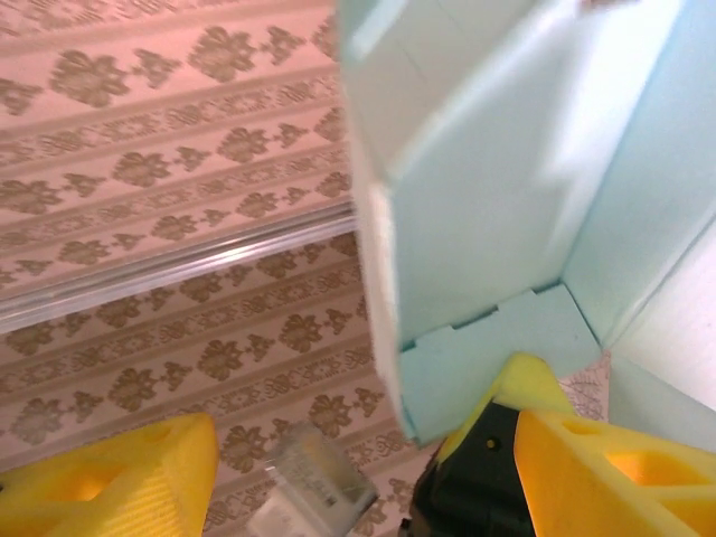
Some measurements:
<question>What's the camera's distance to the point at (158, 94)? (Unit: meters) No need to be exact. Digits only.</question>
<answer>0.48</answer>
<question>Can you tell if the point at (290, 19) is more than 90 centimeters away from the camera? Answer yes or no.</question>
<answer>no</answer>
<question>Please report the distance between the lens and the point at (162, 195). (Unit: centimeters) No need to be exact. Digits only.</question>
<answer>62</answer>
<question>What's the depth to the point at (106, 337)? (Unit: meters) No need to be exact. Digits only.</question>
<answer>0.70</answer>
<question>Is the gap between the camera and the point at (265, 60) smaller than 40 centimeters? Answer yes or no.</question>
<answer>no</answer>
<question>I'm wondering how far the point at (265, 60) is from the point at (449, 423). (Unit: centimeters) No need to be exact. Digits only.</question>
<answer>45</answer>
